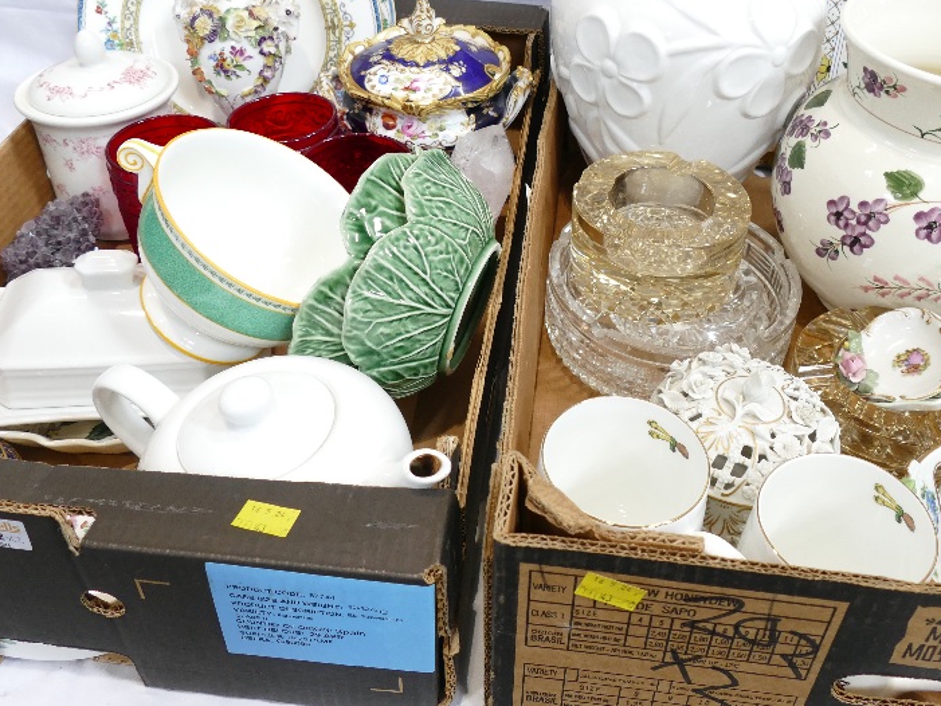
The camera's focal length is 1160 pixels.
From one end to the other, the white teapot is roughly 8 inches.
The teacup with green band at x=234, y=232 has a width of 6 inches.
In terms of distance to the camera, between the white teapot and the teacup with green band at x=234, y=232 the larger belongs to the teacup with green band.
